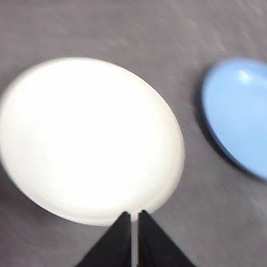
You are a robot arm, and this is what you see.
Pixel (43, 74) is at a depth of 40.0cm.
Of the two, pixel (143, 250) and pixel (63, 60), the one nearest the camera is pixel (143, 250).
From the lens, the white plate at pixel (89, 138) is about 40.1cm away.
